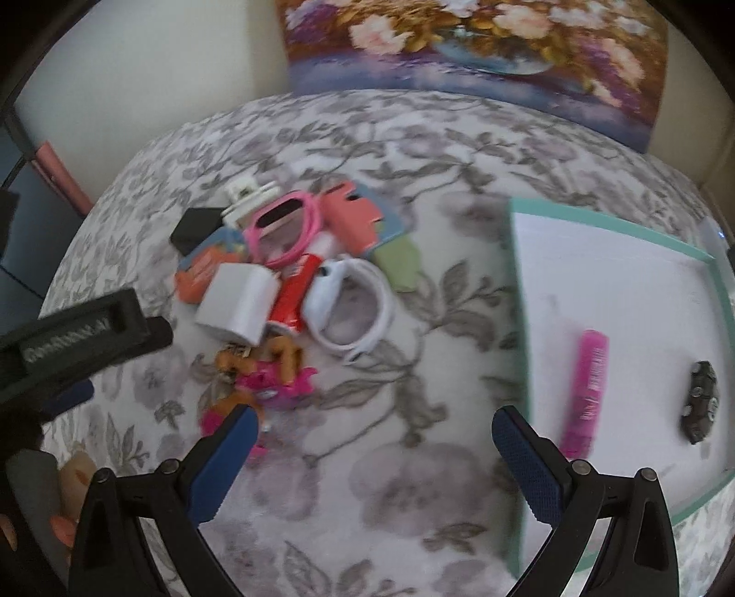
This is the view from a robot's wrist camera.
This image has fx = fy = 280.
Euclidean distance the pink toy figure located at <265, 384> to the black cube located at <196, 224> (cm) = 16
